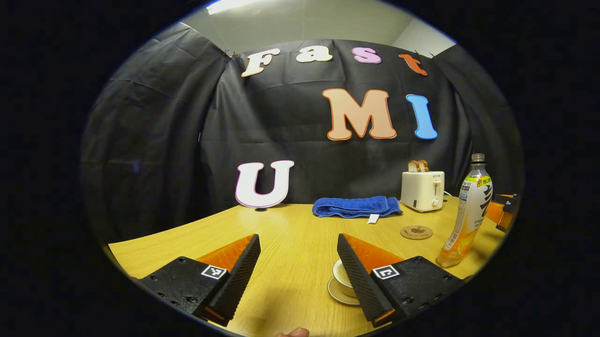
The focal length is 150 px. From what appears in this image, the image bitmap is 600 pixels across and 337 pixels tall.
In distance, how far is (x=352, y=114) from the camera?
0.68m

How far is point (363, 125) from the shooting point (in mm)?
681

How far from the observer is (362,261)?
0.279 feet

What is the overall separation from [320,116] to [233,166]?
0.59m

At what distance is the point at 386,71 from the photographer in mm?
626

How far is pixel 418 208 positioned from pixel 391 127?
1.588ft

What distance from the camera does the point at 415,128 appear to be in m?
0.63

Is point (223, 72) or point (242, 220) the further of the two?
point (223, 72)

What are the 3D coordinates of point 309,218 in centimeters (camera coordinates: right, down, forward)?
(3.3, 19.5, 51.8)

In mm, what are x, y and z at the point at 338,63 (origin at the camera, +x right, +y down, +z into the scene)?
(241, -774, 694)

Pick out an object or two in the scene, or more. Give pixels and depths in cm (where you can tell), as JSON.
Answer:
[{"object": "cream toaster", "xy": [422, 189], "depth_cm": 42.8}, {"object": "round brown coaster", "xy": [416, 232], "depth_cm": 27.9}, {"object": "uncapped water bottle", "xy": [467, 213]}, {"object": "teacup", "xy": [341, 275], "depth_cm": 11.7}, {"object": "folded blue towel", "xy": [356, 207], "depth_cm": 54.4}, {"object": "wooden table", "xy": [290, 234], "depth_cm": 37.2}]

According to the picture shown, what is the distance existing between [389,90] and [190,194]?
1258 millimetres

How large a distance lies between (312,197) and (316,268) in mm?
612

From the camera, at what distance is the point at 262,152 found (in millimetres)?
849

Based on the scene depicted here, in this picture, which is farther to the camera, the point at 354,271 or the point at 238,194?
the point at 238,194

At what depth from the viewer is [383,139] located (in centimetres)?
67.8

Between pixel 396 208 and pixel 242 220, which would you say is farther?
pixel 396 208

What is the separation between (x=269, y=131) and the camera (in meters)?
0.84
